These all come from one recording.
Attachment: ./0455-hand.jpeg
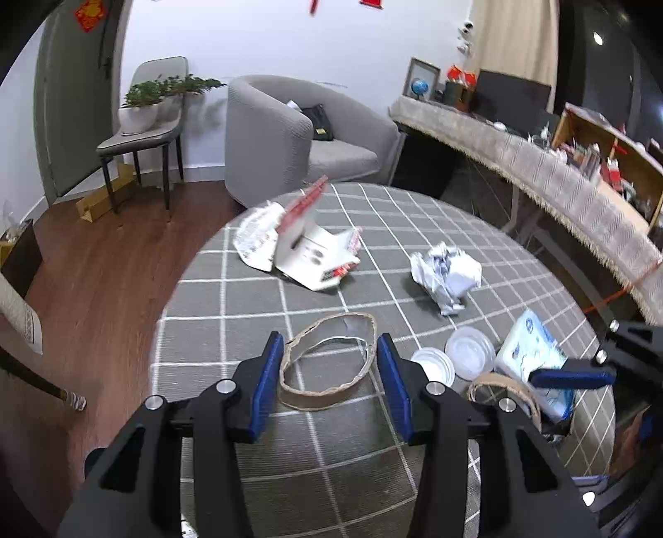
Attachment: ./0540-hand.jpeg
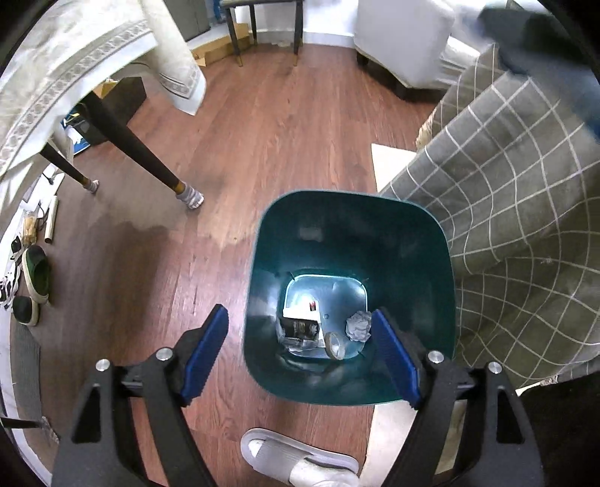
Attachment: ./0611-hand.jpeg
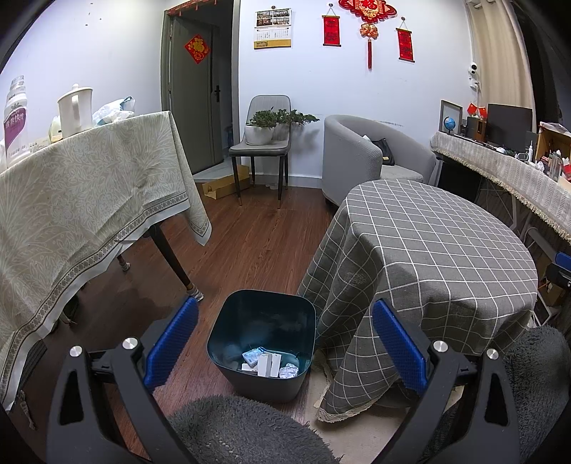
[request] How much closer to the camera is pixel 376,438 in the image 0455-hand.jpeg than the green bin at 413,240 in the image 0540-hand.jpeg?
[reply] 18.5 centimeters
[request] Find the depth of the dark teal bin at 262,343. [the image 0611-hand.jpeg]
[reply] 67.2 centimeters
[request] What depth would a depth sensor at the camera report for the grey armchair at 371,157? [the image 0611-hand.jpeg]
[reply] 99.0 centimeters
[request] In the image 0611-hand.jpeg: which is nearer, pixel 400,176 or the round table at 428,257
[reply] the round table at 428,257
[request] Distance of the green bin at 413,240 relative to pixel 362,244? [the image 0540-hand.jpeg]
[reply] 9.5 centimeters
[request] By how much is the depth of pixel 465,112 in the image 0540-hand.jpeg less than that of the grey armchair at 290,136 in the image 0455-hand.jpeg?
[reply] 53.0 centimeters
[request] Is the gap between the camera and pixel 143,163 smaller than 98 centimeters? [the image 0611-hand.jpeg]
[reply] yes
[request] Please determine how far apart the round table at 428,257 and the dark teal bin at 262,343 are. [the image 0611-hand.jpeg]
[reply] 58.9 centimeters
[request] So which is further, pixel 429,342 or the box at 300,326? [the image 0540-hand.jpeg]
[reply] the box at 300,326
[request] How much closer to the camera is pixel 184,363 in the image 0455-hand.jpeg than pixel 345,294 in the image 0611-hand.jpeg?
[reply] 26.8 centimeters
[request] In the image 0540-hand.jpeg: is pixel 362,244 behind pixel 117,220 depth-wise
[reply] no
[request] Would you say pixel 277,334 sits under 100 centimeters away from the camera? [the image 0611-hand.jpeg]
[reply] yes
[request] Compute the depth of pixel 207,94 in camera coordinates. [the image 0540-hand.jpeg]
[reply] 82.0 centimeters
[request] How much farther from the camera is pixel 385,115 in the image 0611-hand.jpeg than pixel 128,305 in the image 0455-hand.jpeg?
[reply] 80.5 centimeters
